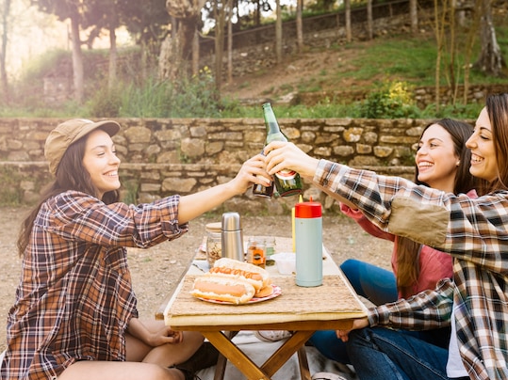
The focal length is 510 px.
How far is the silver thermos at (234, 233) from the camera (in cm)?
206.8
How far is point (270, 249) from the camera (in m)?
2.434
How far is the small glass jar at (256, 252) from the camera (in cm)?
213.9
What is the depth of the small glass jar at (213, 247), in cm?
219.5
